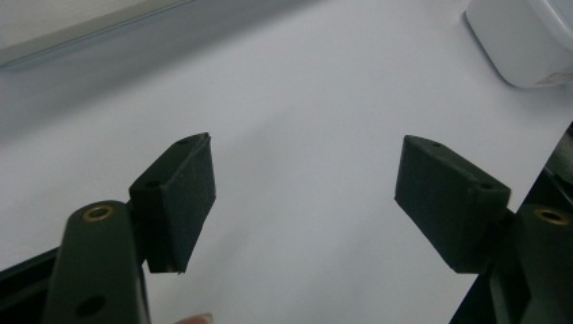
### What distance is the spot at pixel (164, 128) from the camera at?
approx. 7.2 in

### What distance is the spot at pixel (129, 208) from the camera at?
approx. 3.0 in

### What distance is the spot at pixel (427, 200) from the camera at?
approx. 3.7 in

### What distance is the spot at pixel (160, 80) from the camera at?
approx. 7.7 in

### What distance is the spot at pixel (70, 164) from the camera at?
approx. 6.3 in

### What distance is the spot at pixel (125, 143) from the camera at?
approx. 6.8 in

